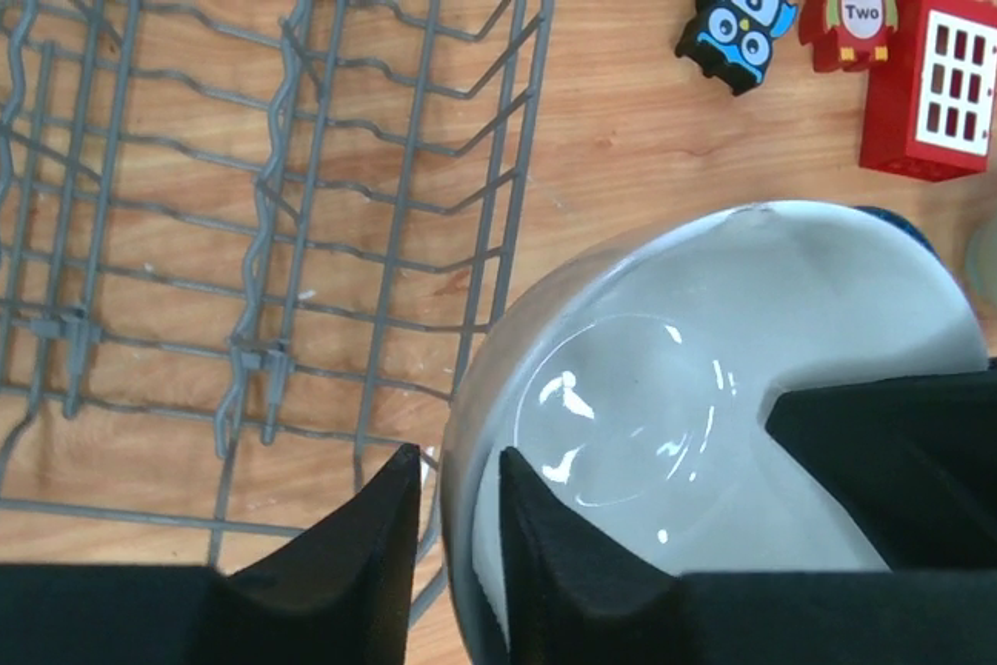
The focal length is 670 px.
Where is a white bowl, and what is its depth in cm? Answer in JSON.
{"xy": [785, 296], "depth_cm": 14.8}
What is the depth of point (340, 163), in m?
0.316
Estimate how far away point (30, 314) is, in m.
0.283
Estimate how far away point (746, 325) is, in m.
0.161
